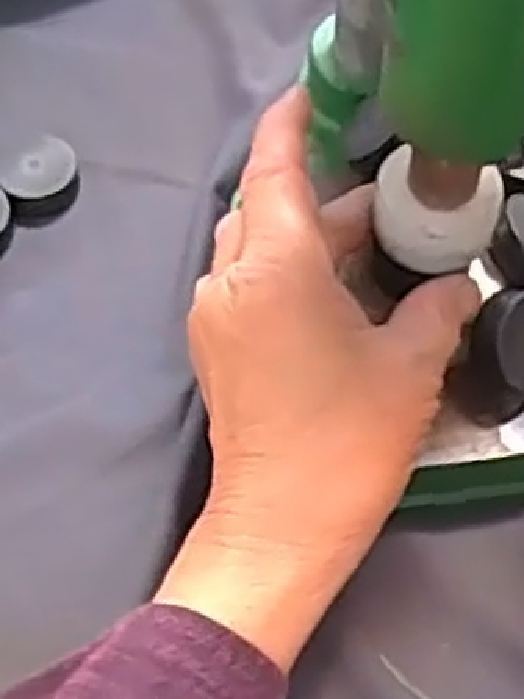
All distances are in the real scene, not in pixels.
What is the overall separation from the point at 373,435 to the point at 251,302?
0.050m

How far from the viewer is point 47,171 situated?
1.541 feet

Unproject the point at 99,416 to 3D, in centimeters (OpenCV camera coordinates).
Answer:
(-6.0, 2.5, 42.7)

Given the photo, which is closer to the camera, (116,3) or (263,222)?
(263,222)

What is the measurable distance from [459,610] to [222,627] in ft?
0.371

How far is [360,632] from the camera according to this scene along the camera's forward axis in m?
0.377

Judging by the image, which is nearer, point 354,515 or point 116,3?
point 354,515

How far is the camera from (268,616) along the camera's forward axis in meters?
0.304

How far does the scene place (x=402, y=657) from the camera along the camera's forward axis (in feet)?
1.222

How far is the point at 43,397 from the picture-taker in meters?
0.433

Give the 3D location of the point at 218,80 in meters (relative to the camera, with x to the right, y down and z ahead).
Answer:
(-0.019, -0.112, 0.503)

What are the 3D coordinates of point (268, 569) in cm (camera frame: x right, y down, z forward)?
(0.2, 5.9, 30.5)

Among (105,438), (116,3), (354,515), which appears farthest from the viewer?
(116,3)

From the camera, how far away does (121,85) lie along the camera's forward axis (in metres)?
0.505

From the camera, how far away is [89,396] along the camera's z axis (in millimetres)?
432

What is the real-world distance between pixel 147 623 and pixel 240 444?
0.058m

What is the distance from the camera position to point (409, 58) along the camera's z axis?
0.301 metres

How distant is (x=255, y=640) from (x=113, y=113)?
0.885 feet

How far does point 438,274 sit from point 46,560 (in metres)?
0.167

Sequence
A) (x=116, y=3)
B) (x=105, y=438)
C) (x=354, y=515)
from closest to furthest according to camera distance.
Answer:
1. (x=354, y=515)
2. (x=105, y=438)
3. (x=116, y=3)

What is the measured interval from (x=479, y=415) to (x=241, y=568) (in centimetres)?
11.9

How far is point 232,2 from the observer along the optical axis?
522 mm
